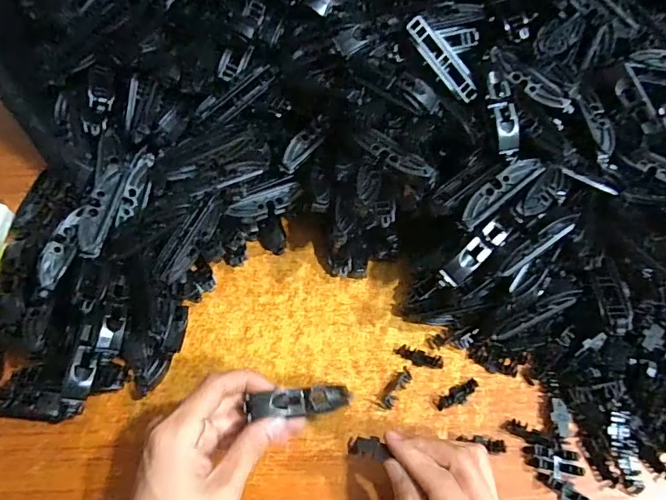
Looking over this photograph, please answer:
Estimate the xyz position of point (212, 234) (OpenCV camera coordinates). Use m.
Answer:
(-0.094, -0.012, 0.354)

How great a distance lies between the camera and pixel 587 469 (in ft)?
1.016

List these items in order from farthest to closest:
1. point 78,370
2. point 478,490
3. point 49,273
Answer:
point 49,273, point 78,370, point 478,490

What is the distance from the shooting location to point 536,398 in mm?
339

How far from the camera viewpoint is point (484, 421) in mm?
330

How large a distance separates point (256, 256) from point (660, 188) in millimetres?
336

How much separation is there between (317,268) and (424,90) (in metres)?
0.172

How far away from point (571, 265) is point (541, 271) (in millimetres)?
27

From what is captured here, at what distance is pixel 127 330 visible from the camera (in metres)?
0.329

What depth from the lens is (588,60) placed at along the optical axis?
37.9cm

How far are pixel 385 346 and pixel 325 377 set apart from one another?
2.13 inches

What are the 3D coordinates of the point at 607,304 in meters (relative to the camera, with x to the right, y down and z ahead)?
(0.197, 0.039, 0.325)

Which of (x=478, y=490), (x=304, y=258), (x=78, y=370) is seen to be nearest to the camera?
(x=478, y=490)

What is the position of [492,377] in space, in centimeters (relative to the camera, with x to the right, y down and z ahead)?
(12.2, 9.8, 34.8)

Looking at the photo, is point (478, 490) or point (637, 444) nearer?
point (478, 490)

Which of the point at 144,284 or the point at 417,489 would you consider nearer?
the point at 417,489

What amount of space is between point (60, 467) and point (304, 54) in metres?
0.356

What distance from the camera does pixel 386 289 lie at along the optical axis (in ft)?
1.286

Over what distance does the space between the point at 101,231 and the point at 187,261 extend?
2.61 inches

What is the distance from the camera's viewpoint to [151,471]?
23.9cm

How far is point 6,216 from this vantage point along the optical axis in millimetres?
416

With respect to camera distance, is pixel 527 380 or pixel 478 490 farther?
pixel 527 380

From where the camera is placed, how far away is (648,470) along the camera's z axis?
0.308 metres
